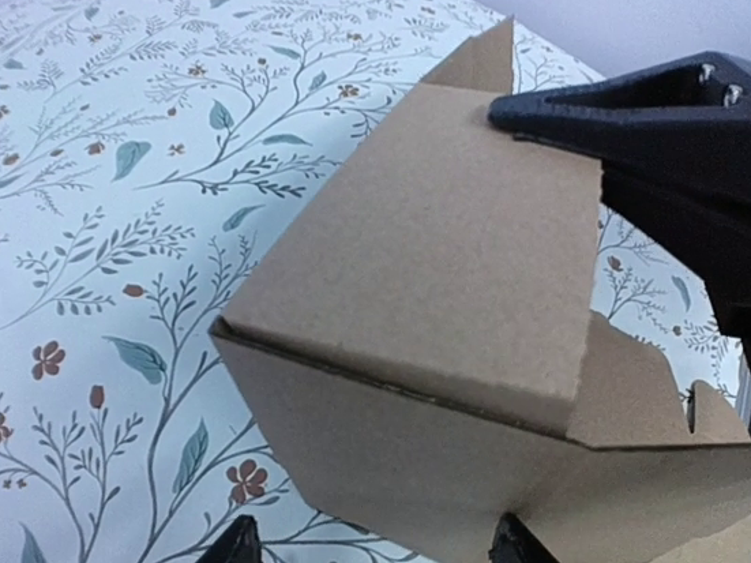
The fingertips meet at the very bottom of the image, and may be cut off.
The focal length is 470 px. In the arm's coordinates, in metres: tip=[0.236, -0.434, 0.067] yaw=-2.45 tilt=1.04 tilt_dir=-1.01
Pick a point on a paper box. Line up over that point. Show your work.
Paper box: pixel (430, 376)
Where the gripper would land: (336, 555)
Offset right in the picture ≈ -0.004 m
Offset up in the picture ≈ 0.019 m
Picture right, in the arm's axes = (cos(yaw), sin(yaw)) = (cos(-2.45), sin(-2.45)) = (-0.770, -0.638)
Picture up, in the arm's axes = (-sin(yaw), cos(yaw)) = (0.638, -0.770)
Move = offset right × picture right + offset up × picture up = -0.004 × (-0.770, -0.638) + 0.019 × (0.638, -0.770) = (0.015, -0.012) m
Goal = tip + move = (0.236, -0.434) + (0.015, -0.012) = (0.251, -0.446) m
Length of the move = √(0.015² + (-0.012)²) = 0.019 m
Lined up already (within 0.02 m)? 0.019 < 0.02, so yes
